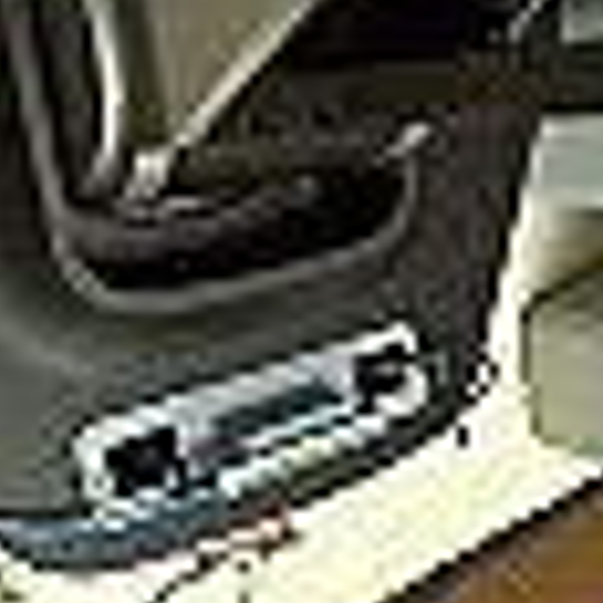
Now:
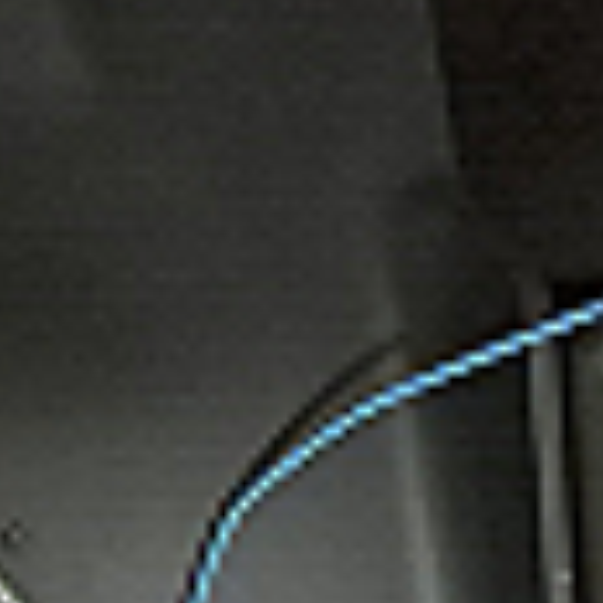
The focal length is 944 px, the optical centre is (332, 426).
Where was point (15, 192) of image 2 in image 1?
out of view
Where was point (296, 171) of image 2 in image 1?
out of view
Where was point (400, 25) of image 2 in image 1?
out of view
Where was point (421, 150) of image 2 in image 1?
out of view
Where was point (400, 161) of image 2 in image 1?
out of view
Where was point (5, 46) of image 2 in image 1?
out of view
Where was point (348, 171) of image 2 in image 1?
out of view
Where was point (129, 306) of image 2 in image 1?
out of view
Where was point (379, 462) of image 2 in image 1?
out of view
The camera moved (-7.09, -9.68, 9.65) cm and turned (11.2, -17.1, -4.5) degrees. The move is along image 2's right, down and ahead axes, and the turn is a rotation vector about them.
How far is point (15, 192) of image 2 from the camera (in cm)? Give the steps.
In image 1: out of view, so can't triangulate
Depth ~ 31.5 cm
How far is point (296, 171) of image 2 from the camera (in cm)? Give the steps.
In image 1: out of view, so can't triangulate
Depth ~ 33.8 cm
